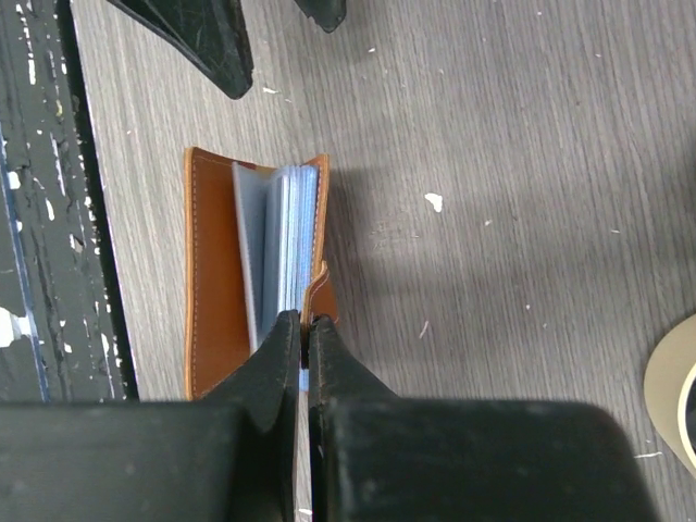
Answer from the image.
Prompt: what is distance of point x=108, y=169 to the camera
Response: The camera is 27.3 centimeters from point x=108, y=169.

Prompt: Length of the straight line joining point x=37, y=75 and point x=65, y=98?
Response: Approximately 2.6 centimeters.

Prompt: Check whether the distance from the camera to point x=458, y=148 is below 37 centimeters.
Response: yes

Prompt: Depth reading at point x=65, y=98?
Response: About 27.6 centimeters from the camera.

